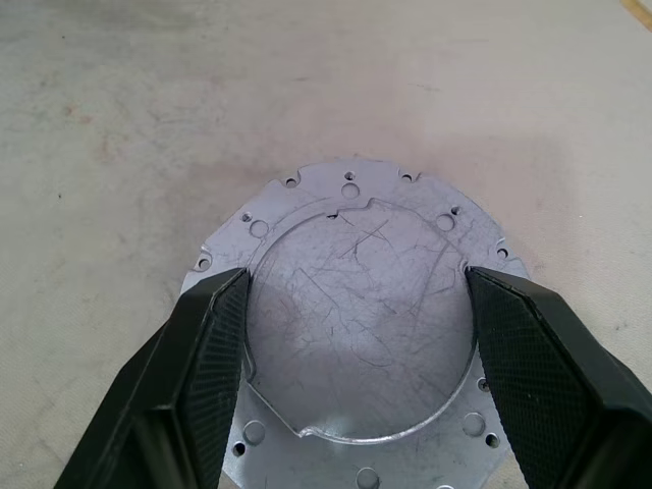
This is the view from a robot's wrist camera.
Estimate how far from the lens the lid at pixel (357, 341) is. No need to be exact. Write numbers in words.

ninety-seven millimetres

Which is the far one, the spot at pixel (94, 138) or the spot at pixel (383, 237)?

the spot at pixel (94, 138)

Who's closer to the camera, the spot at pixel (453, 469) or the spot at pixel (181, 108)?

the spot at pixel (453, 469)

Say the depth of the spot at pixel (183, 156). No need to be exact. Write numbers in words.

one hundred fifty-eight millimetres

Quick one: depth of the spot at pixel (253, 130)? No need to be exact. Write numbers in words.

one hundred sixty-four millimetres

